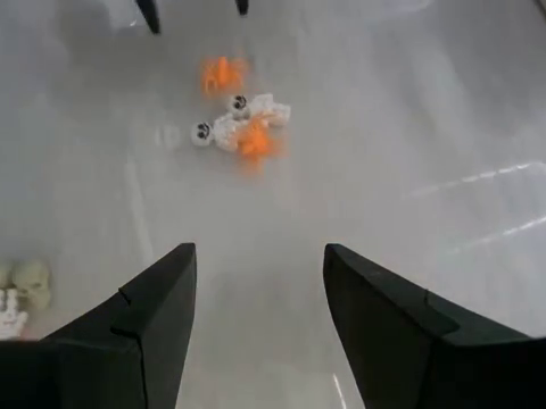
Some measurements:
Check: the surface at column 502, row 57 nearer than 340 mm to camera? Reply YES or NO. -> YES
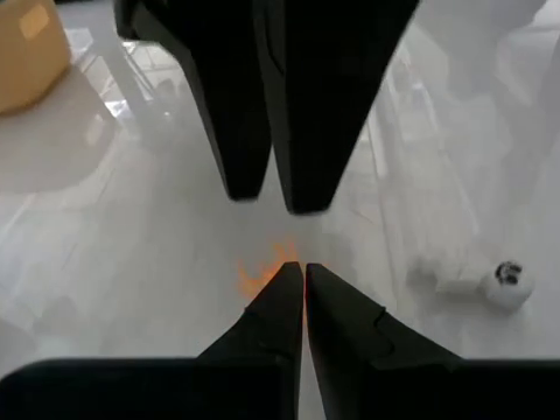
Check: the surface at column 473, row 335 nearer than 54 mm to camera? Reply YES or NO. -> NO
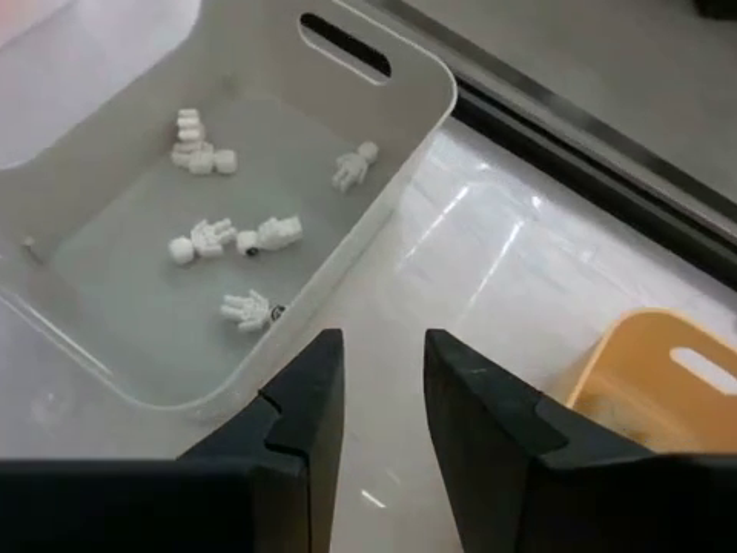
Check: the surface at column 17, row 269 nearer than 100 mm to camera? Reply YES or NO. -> NO
